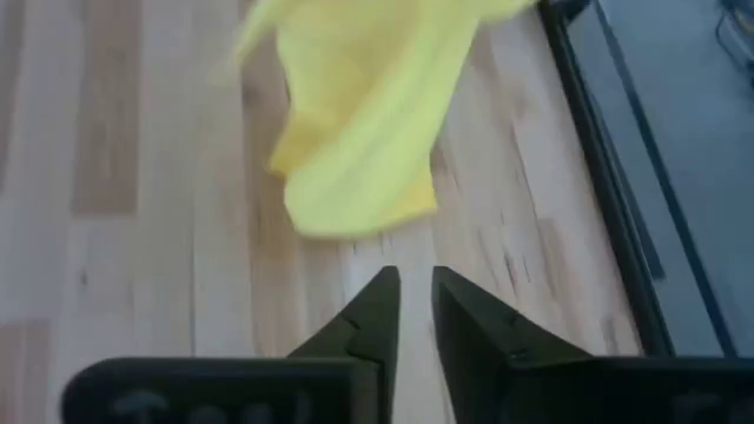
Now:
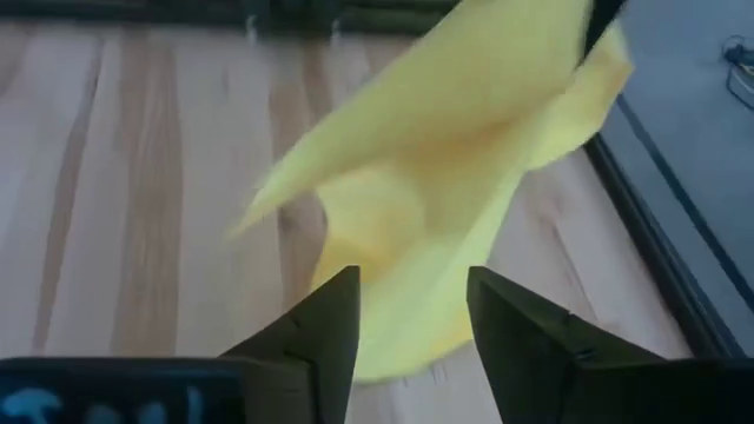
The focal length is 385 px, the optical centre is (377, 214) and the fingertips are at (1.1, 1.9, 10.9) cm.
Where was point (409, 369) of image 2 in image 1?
[358, 236]
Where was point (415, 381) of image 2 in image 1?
[363, 248]
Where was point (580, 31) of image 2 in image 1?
out of view
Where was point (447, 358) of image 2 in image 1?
[394, 231]
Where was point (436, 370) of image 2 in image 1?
[383, 239]
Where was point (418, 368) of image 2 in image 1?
[367, 236]
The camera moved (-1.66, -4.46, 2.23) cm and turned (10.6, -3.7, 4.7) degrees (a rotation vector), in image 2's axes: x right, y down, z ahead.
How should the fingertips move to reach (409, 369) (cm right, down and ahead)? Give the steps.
Match in image 1: (358, 236)
Lens distortion: small
Corrected for the turn = (358, 236) rotated by (-10.6, 3.7, -4.7) degrees = (388, 309)
Disparity in y = 309 − 369 = -60 px
Pixels from centre = 309 − 214 = 95 px
Depth = (focal length × move down − pixels from centre × move ahead) ÷ disparity = (385 × (-4.46) − 95 × 2.23) ÷ (-60) = (-1717.1 − 211.85) ÷ (-60) = -1928.95 ÷ (-60) = 32.1 cm
Right of the camera = (x − centre x) × depth ÷ focal length = (409 − 377) × 32.1 ÷ 385 = 2.7 cm
Down from the camera = (y − centre y) × depth ÷ focal length = (369 − 214) × 32.1 ÷ 385 = 12.9 cm
From the fingertips = (right, down, depth) − fingertips = (2.7, 12.9, 32.1) − (1.1, 1.9, 10.9) = (1.6, 11.0, 21.2) cm
Would closing now pinch that exact spot? no
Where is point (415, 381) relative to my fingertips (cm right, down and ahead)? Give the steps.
Match in image 1: (363, 248)
Lens distortion: small
Corrected for the turn = (363, 248) rotated by (-10.6, 3.7, -4.7) degrees = (394, 322)
Disparity in y = 322 − 381 = -59 px
Pixels from centre = 322 − 214 = 108 px
Depth = (focal length × move down − pixels from centre × move ahead) ÷ disparity = (385 × (-4.46) − 108 × 2.23) ÷ (-59) = (-1717.1 − 240.84) ÷ (-59) = -1957.94 ÷ (-59) = 33.2 cm
Right of the camera = (x − centre x) × depth ÷ focal length = (415 − 377) × 33.2 ÷ 385 = 3.3 cm
Down from the camera = (y − centre y) × depth ÷ focal length = (381 − 214) × 33.2 ÷ 385 = 14.4 cm
From the fingertips = (right, down, depth) − fingertips = (3.3, 14.4, 33.2) − (1.1, 1.9, 10.9) = (2.2, 12.5, 22.3) cm
Would closing now pinch that exact spot? no
